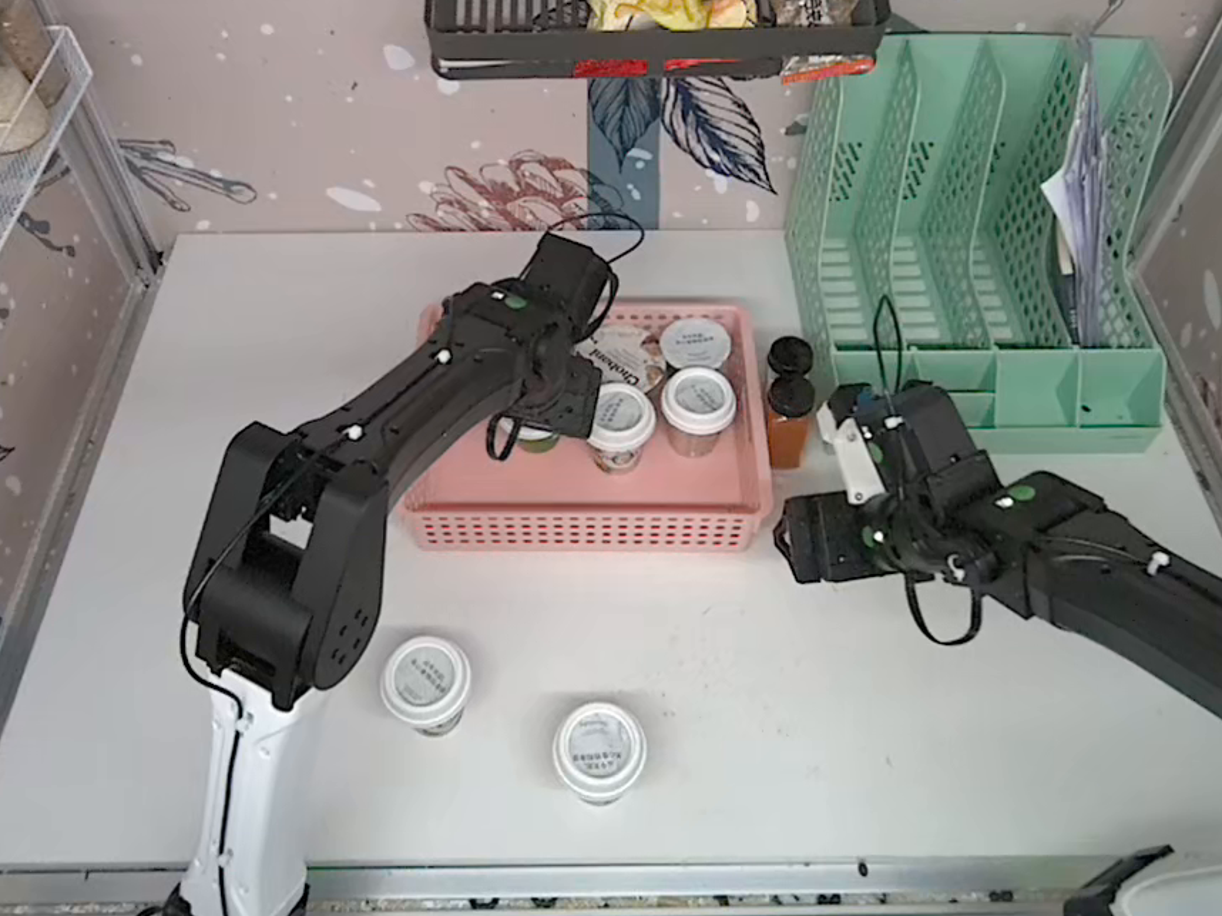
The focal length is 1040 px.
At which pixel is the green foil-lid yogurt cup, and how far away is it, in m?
(690, 344), 1.063 m
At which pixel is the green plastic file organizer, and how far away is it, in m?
(956, 211), 1.141 m
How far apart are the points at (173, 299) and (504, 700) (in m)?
0.642
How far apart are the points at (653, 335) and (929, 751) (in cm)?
46.0
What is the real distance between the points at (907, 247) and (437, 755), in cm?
77.8
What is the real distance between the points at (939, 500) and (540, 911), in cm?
45.5
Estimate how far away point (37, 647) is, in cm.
93.0
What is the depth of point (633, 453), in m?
1.006
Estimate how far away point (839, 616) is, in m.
0.945
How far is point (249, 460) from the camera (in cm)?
56.2
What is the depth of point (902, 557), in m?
0.732
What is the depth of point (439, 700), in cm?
81.7
